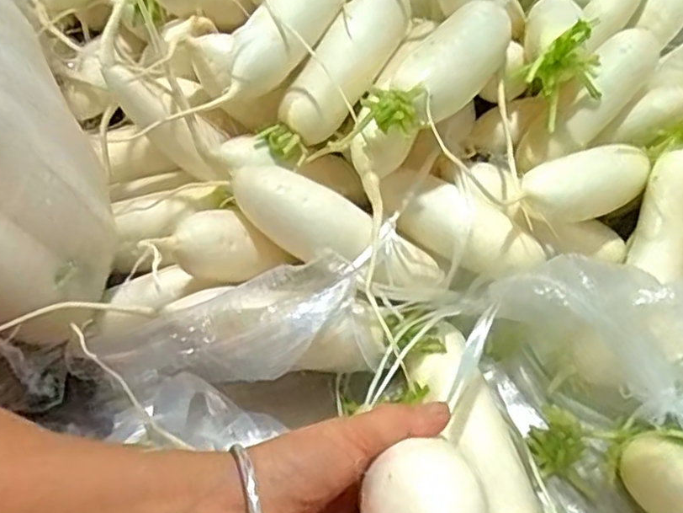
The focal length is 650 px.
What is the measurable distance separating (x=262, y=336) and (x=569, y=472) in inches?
9.91

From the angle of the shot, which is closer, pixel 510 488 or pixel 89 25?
pixel 510 488

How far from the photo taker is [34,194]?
1.426 feet

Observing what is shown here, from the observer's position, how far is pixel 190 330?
1.475 ft

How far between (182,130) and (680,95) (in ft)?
1.45

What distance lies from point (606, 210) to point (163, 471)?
415 mm

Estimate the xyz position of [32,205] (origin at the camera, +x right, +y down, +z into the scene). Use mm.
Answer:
(-206, -34, 435)

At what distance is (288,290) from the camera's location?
479mm

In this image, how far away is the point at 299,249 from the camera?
1.608ft

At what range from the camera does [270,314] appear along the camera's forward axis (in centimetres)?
46.8

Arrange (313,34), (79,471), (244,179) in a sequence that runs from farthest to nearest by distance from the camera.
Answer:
1. (313,34)
2. (244,179)
3. (79,471)

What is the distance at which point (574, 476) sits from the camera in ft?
1.59

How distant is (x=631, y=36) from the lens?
22.21 inches

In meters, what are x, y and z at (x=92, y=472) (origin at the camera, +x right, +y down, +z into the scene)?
(-0.104, 0.090, 0.276)

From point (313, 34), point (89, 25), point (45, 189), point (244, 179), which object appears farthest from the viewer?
point (89, 25)

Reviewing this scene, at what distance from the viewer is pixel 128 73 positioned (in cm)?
52.4

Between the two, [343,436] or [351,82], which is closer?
[343,436]

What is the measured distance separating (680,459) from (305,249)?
0.30 meters

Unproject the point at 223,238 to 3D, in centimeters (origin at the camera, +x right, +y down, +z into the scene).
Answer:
(-8.9, -1.3, 48.7)

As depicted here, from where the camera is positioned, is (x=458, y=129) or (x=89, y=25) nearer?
(x=458, y=129)

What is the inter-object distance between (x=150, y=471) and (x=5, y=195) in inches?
9.15

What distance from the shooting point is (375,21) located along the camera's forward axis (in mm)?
542

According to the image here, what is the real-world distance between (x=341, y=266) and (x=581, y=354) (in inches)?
8.05
